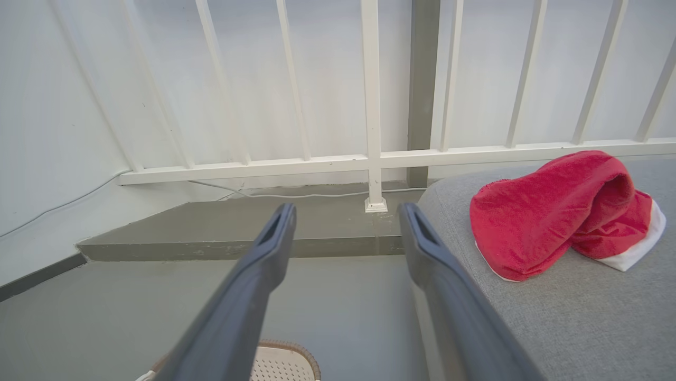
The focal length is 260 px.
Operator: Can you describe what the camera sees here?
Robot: Two dark gripper fingers reach into the view above a grey floor, with a raised ledge and white barred railing behind them. On the right, a crumpled piece of red fabric with a white edge rests on a grey surface. Part of a light, perforated object shows at the bottom.
Operator: How far away from the viewer does the red garment near x=560, y=211 sit?
Robot: The red garment near x=560, y=211 sits about 24.0 cm away.
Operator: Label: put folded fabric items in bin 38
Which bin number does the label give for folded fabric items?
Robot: The label says they go in bin 38.
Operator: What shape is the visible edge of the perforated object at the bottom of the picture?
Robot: Its visible edge is curved, with a rounded corner.
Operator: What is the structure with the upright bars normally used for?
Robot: Keeping people from falling
